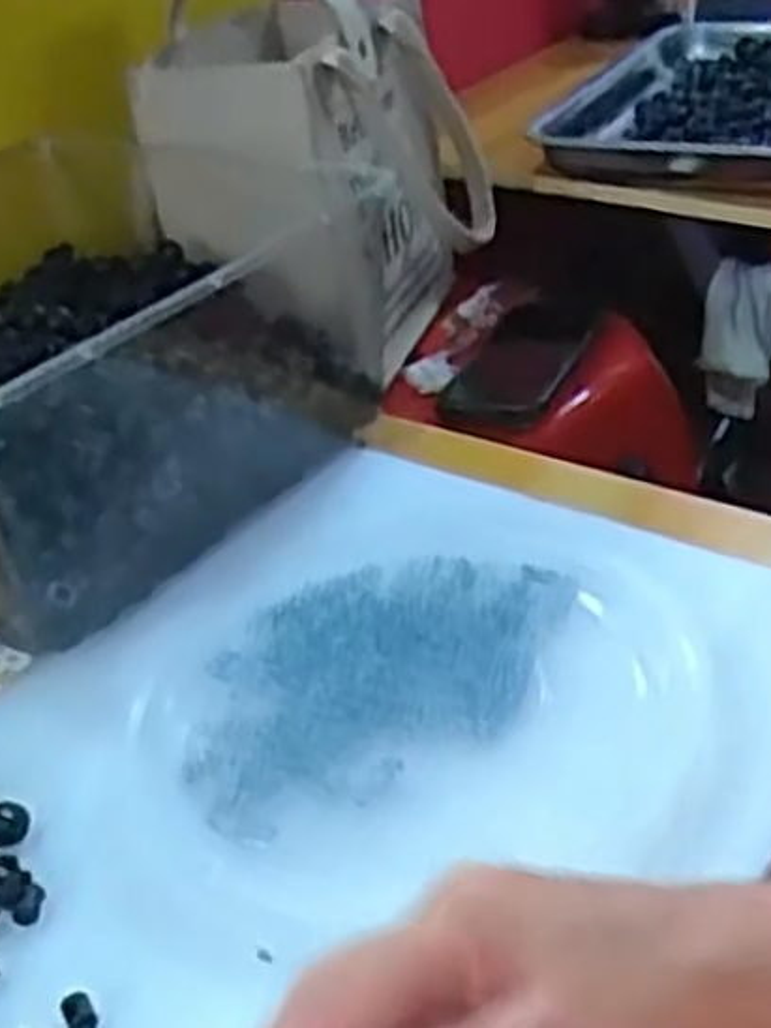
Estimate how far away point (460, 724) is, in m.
0.578
